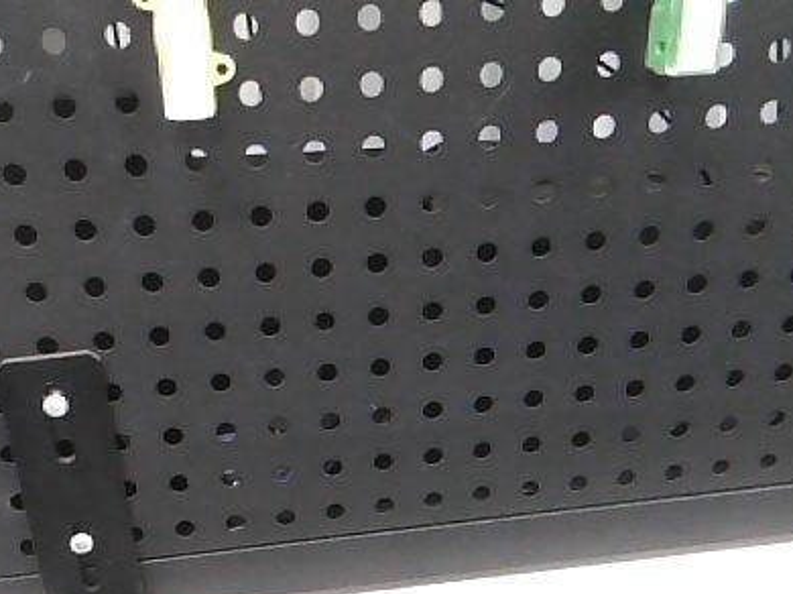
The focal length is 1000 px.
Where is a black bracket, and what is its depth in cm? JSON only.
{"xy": [57, 411], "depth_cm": 29.2}
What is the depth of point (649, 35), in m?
0.267
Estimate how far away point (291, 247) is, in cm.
28.2
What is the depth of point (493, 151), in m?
0.277
